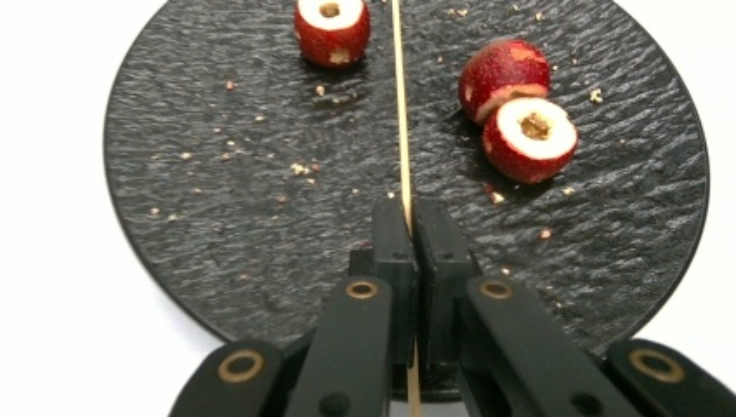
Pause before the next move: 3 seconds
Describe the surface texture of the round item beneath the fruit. It has a rough, rippled texture like natural slate.
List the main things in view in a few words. Dark round plate, red fruits, thin stick, gripper, crumbs
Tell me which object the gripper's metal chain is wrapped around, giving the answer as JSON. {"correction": "There is no metal chain; the gripper's black jaws are holding a thin wooden stick."}
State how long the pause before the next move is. The pause before the next move is 3 seconds.
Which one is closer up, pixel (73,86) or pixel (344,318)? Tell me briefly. It looks like pixel (344,318) is nearer.
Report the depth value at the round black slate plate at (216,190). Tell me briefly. That's 4.8 inches.
